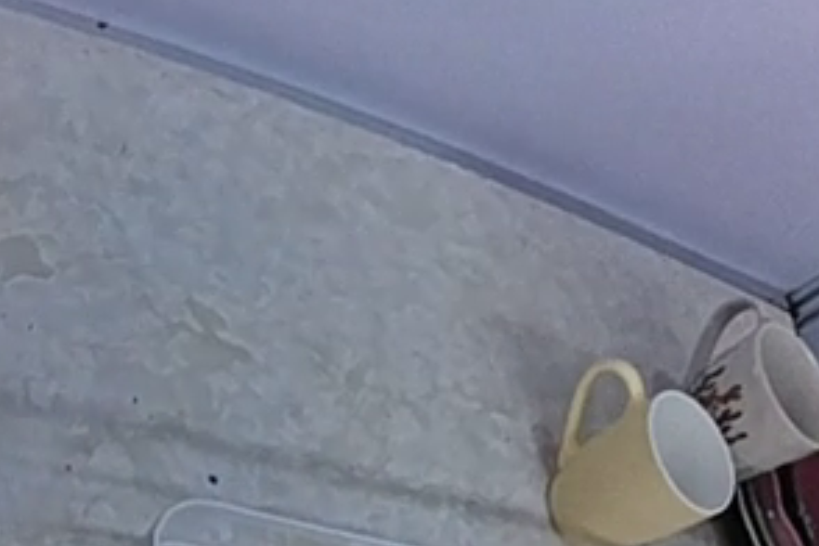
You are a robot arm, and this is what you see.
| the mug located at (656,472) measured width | 4.5 inches |
